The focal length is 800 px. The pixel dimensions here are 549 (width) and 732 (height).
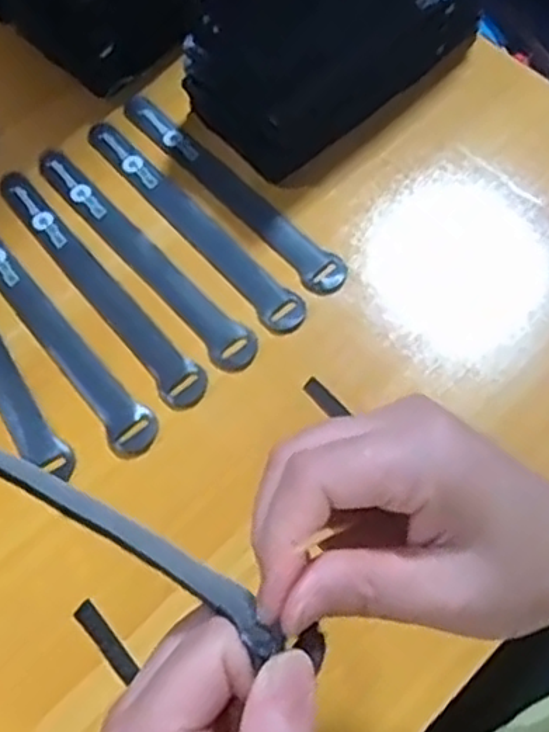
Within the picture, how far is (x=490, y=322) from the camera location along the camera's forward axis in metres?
0.486

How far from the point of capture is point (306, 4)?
2.079ft

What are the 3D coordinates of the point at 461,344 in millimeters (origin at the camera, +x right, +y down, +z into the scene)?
(114, -13, 488)

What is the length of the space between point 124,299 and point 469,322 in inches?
8.32

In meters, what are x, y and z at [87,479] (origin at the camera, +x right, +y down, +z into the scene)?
(-0.100, 0.060, 0.438)

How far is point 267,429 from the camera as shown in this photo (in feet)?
1.452

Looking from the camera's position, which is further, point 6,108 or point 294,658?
point 6,108

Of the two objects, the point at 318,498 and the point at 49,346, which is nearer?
the point at 318,498

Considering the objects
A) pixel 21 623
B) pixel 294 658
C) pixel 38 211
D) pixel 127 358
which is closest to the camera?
pixel 294 658

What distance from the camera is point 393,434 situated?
9.12 inches

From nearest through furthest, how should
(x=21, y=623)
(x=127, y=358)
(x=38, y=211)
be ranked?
(x=21, y=623) < (x=127, y=358) < (x=38, y=211)

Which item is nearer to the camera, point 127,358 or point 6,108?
point 127,358

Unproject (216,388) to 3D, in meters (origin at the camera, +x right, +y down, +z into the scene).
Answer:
(-0.033, 0.012, 0.456)

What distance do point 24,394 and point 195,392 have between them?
99 millimetres

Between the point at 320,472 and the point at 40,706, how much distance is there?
9.36 inches

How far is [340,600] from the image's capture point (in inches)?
9.02

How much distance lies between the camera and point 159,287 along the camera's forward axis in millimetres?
486

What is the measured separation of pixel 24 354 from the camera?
1.546 feet

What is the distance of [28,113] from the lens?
21.99 inches

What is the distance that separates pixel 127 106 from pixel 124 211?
9.5cm

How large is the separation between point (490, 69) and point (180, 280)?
0.280 meters

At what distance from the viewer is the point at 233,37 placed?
2.052ft
